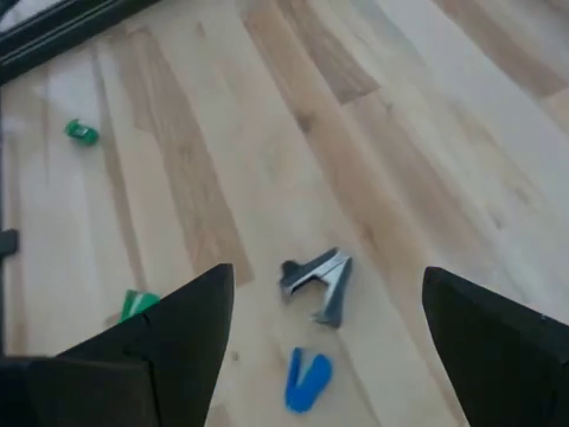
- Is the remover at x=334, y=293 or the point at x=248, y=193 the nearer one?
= remover at x=334, y=293
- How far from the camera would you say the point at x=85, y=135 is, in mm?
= 413
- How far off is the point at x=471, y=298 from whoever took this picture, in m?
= 0.082
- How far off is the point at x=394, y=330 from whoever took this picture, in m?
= 0.262
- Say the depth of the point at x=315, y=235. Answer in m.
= 0.307
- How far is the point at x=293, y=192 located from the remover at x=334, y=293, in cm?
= 10.1
